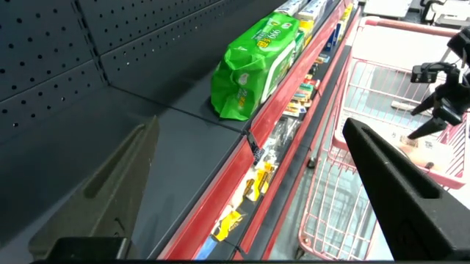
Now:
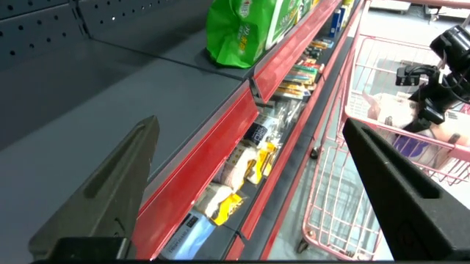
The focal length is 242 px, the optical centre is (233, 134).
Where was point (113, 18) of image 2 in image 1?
[128, 63]
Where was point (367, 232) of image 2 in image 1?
[360, 240]
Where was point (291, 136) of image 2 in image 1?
[288, 152]
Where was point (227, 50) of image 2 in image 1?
[228, 107]
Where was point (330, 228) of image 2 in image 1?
[324, 236]
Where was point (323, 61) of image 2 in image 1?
[319, 77]
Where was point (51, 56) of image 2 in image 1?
[77, 104]
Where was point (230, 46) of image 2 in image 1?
[231, 103]
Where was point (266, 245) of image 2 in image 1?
[265, 253]
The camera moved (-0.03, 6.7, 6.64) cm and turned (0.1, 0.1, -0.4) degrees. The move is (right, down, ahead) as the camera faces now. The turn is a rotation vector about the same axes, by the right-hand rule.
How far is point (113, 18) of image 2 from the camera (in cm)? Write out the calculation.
In image 1: (128, 63)
Lens distortion: small
Without the rotation = (128, 63) rotated by (-0.1, -0.1, 0.4) degrees = (128, 63)
Shift in y = 63 − 18 = 45 px
Pixels from centre = 63 − 134 = -71 px
Depth = (focal length × move down − pixels from centre × move ahead) / shift = (242 × 6.7 − (-71) × 6.64) / 45 = (1621.4 − (-471.44)) / 45 = 2092.84 / 45 = 46.5 cm
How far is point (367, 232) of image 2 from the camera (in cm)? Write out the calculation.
In image 1: (360, 240)
Lens distortion: small
Without the rotation = (360, 240) rotated by (-0.1, -0.1, 0.4) degrees = (359, 241)
Shift in y = 241 − 232 = 9 px, too small to triangulate
Depth by eye ≈ 104.7 cm
